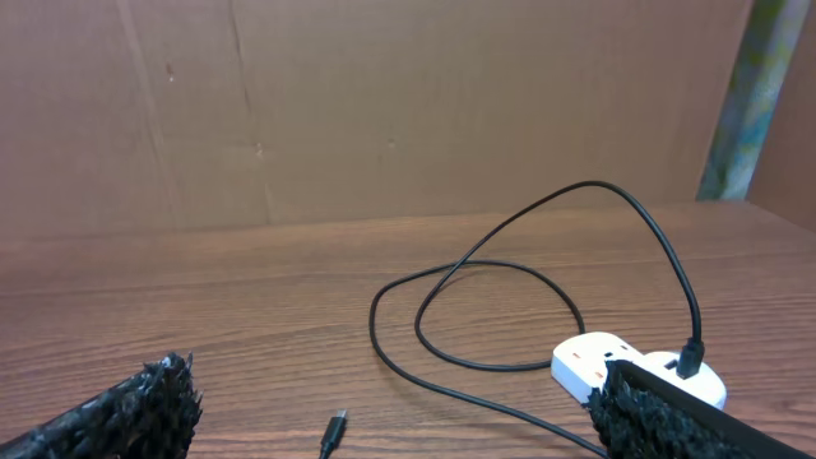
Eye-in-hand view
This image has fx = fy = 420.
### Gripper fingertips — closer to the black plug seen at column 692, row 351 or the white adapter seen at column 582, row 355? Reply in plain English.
The jaws are nearer to one of the black plug seen at column 692, row 351 and the white adapter seen at column 582, row 355, namely the black plug.

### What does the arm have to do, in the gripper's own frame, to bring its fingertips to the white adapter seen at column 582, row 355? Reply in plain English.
The hand-frame displacement from the fingertips to the white adapter seen at column 582, row 355 is 13.9 cm to the right, 15.5 cm down and 18.3 cm forward.

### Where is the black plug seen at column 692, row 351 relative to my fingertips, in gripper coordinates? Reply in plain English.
Measured from the fingertips in the tool frame, the black plug seen at column 692, row 351 lies 17.6 cm to the right, 10.2 cm down and 12.7 cm forward.

